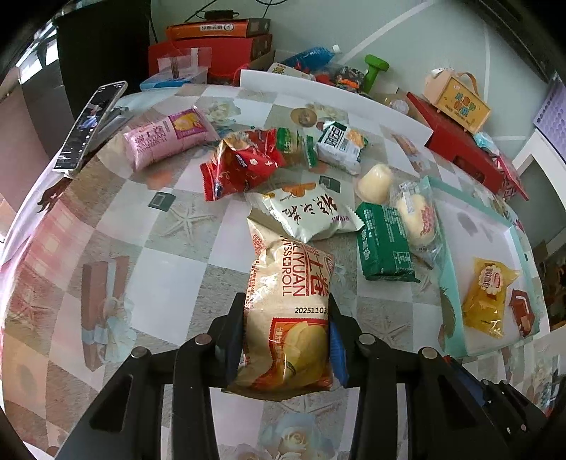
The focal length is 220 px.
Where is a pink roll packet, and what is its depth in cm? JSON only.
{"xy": [169, 136], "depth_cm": 18.7}
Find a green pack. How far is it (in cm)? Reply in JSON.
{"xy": [382, 240], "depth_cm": 17.1}
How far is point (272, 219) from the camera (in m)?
0.12
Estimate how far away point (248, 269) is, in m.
0.16
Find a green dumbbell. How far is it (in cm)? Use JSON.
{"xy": [376, 67], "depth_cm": 41.9}
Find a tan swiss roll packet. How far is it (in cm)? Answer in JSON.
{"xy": [286, 363], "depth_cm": 8.5}
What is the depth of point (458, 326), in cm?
13.9
